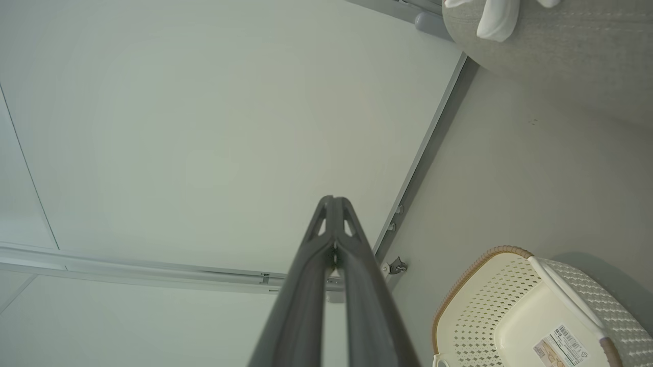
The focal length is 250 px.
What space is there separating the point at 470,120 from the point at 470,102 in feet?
0.179

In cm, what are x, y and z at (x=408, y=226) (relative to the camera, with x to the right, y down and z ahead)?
(30.7, 16.2, 92.9)

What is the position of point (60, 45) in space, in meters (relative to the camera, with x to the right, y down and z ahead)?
(-0.637, -0.331, 0.557)

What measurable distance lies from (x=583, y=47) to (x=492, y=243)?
0.506 metres

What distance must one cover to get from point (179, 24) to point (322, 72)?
0.358m

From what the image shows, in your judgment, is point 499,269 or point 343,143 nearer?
point 499,269

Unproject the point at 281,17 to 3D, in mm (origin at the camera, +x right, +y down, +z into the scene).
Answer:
(-106, -397, 589)

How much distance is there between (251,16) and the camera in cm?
58.3

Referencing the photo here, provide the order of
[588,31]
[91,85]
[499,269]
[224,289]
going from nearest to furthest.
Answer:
[588,31] < [499,269] < [91,85] < [224,289]

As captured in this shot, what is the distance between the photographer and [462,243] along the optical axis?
25.86 inches

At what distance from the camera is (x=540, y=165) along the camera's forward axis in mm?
487

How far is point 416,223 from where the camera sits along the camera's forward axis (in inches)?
34.82

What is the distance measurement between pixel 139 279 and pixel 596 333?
3.549 ft

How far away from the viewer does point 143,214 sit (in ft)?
2.695

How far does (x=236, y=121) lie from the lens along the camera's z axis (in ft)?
2.310

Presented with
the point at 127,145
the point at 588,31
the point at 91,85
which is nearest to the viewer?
the point at 588,31

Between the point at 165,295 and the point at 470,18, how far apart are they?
1017 mm

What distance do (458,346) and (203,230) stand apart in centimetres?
81.6

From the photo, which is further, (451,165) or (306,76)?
(451,165)

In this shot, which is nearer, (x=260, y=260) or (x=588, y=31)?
(x=588, y=31)

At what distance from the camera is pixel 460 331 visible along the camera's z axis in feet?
1.609

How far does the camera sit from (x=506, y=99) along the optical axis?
588mm

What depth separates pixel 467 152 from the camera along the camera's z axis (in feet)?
2.275
